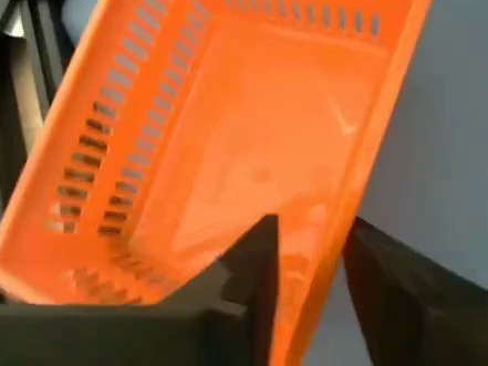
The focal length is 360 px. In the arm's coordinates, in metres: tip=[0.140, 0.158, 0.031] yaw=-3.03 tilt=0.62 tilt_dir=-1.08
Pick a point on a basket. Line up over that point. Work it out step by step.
Basket: pixel (216, 122)
Where the gripper would land: (326, 237)
Error right in the image ≈ -0.046 m
Error up in the image ≈ 0.050 m
Image right, in the arm's axes = (cos(yaw), sin(yaw)) = (cos(-3.03), sin(-3.03)) = (-0.994, -0.111)
Image up, in the arm's axes = (-sin(yaw), cos(yaw)) = (0.111, -0.994)
Move = error right × image right + error up × image up = -0.046 × (-0.994, -0.111) + 0.050 × (0.111, -0.994) = (0.051, -0.045) m
Target = tip + move = (0.140, 0.158) + (0.051, -0.045) = (0.191, 0.113) m
Distance to move = √(0.051² + (-0.045)²) = 0.068 m
Lined up already (within 0.02 m)? 0.068 ≥ 0.02, so no
